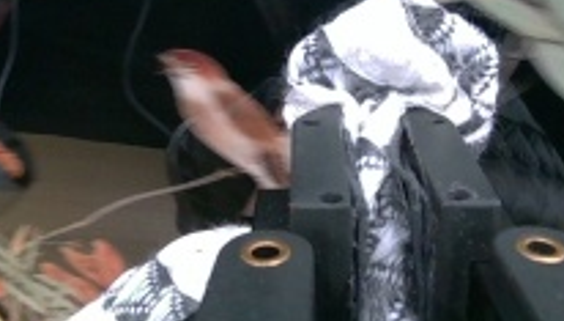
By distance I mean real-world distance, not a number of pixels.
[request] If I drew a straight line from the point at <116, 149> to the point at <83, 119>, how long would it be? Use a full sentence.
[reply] The distance from the point at <116, 149> to the point at <83, 119> is 1.1 cm.
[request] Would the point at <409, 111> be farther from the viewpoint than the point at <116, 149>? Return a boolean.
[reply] False
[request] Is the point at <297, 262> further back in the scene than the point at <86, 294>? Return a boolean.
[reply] False
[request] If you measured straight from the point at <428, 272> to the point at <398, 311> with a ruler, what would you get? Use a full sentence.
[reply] A string stretched from the point at <428, 272> to the point at <398, 311> would measure 1.0 cm.
